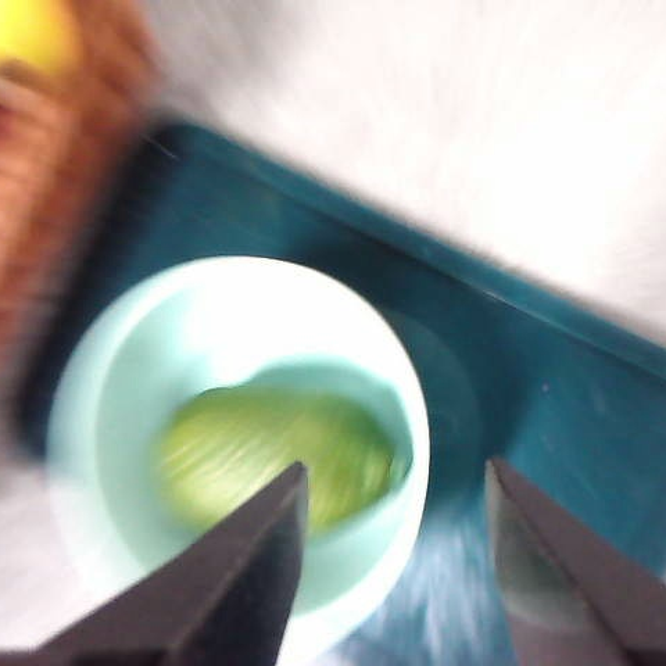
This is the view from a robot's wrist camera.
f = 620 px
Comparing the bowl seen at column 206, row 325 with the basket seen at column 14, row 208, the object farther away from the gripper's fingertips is the basket.
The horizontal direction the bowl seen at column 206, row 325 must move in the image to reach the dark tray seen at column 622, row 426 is right.
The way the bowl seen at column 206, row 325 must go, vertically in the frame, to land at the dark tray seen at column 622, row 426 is down.
